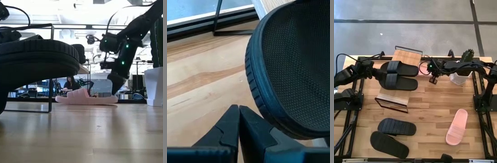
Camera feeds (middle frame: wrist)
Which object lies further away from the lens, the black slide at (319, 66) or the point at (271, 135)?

The black slide at (319, 66).

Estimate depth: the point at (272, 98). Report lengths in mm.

Approx. 92 mm.

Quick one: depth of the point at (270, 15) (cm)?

Approx. 11 cm.

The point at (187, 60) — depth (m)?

Approx. 0.27 m.

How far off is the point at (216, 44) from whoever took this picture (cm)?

Approx. 31 cm.

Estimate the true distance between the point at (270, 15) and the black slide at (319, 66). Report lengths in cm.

Approx. 5 cm.

